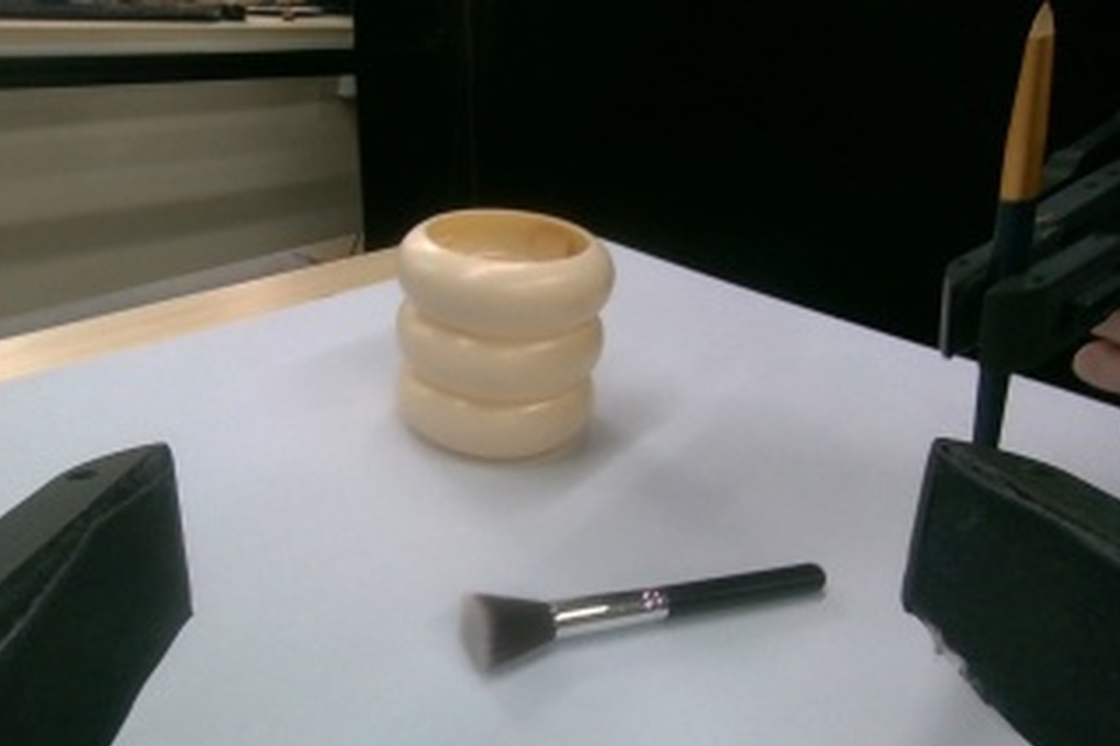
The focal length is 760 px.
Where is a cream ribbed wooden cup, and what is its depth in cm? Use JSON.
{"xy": [502, 271], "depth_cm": 31.8}
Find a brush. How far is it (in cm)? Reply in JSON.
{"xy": [512, 625], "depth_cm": 25.7}
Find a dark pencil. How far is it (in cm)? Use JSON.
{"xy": [1034, 89], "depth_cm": 16.4}
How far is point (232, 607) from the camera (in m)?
0.28
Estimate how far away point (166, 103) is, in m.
1.47
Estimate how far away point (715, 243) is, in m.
1.04
